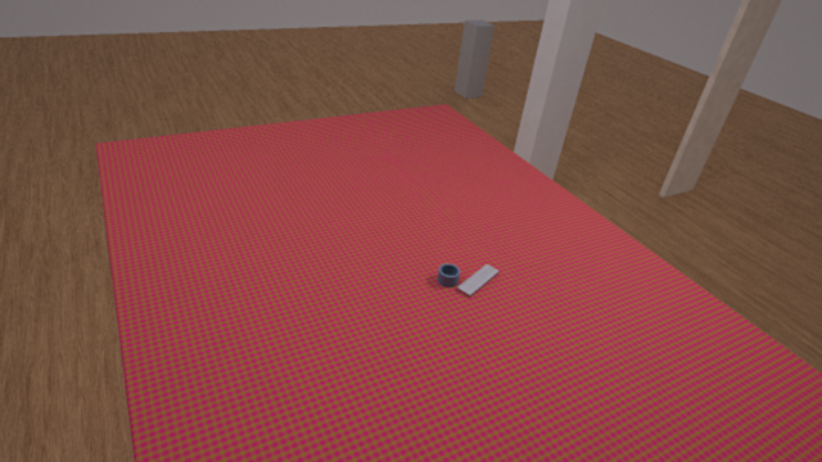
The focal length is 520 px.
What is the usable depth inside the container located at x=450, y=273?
1.5 centimeters
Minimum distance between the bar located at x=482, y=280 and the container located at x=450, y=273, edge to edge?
0.6 centimeters
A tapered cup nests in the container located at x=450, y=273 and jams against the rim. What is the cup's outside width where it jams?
2.5 centimeters
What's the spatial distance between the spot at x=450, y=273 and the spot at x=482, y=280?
4.7 centimeters
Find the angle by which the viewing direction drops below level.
35°
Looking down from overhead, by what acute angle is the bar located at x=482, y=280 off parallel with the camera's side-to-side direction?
50°
